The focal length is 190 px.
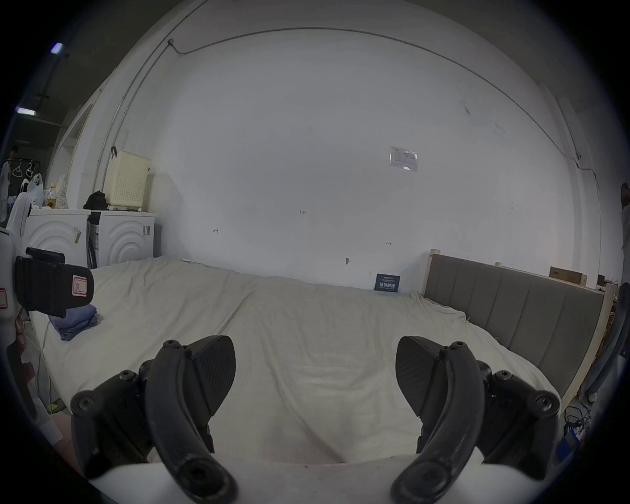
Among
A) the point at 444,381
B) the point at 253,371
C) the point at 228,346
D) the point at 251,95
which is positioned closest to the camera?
the point at 444,381

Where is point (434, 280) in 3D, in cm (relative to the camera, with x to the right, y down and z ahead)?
(76.5, 17.8, 102.9)

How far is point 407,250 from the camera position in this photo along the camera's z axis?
3.993 ft

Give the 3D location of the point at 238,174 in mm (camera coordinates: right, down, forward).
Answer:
(-563, -577, 1228)

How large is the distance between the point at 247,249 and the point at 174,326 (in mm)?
883

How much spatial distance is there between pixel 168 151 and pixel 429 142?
7.533 feet

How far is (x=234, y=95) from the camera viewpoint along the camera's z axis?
1.151 meters

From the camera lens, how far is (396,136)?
1.143m

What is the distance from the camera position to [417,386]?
0.068 m

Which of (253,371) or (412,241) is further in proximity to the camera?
(412,241)

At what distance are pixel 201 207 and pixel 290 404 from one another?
56.88 inches

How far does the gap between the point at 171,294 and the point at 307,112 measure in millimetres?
1456

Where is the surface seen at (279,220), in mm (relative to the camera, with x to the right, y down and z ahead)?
(-240, -218, 1243)

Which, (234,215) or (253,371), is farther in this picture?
(234,215)

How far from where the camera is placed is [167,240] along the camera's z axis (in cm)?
130.5

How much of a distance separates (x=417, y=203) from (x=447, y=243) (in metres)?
0.393

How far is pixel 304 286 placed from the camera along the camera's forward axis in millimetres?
1080

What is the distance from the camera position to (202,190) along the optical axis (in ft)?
4.109

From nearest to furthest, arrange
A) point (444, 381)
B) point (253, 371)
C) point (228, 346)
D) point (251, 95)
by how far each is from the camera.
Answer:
point (444, 381)
point (228, 346)
point (253, 371)
point (251, 95)

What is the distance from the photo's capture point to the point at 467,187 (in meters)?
1.141

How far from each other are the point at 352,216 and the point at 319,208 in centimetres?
22.8

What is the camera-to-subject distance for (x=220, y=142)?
1.207m
